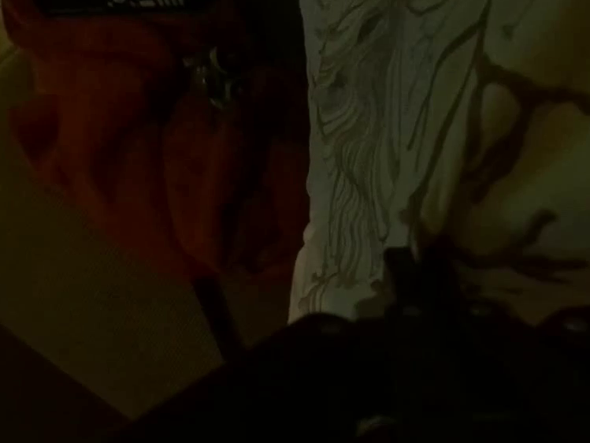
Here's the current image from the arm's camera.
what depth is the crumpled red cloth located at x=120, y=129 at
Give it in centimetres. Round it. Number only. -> 67
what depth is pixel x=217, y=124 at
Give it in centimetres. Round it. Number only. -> 64
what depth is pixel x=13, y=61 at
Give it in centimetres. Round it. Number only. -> 86
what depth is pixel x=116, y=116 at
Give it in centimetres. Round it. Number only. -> 67
